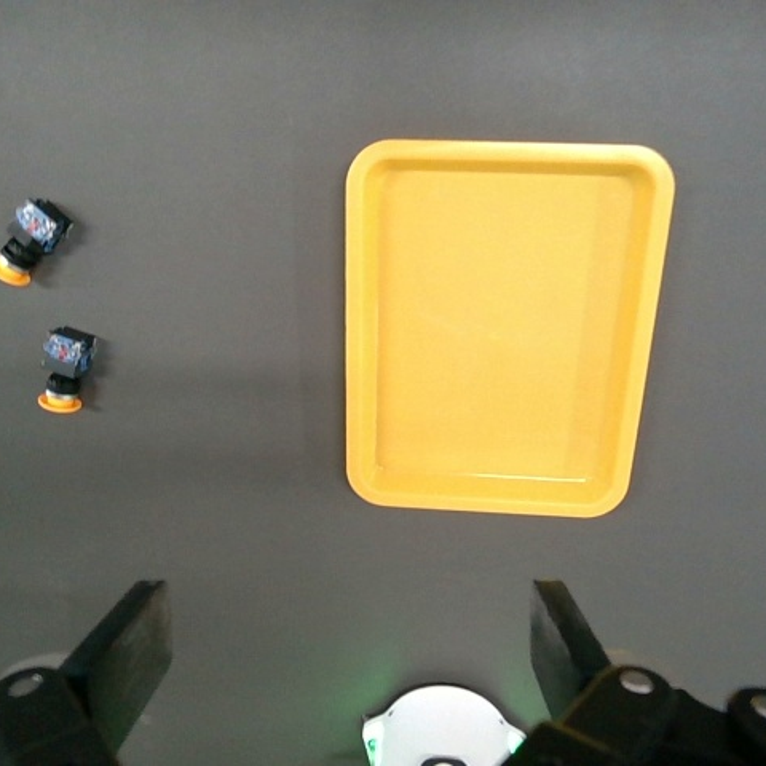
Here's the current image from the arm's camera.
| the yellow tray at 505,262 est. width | 26.8 cm |
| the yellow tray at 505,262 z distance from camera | 55.0 cm |
